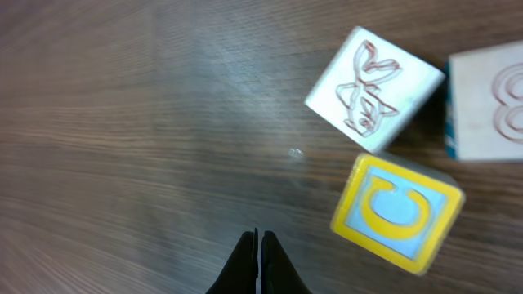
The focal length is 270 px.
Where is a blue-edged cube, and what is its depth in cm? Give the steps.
Location: (490, 102)
Edges: (484, 48), (484, 161)
Size in pixels = 161 - 48 = 113 px
True size: about 2.9 cm
Depth = focal length * true size / size in pixels = 270 * 2.9 / 113 = 6.9 cm
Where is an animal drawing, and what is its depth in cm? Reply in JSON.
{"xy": [373, 88], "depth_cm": 8.2}
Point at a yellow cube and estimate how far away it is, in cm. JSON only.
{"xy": [397, 214], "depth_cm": 8.1}
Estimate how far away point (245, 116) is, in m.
0.142
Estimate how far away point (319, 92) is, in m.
0.091
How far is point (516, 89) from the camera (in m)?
0.065
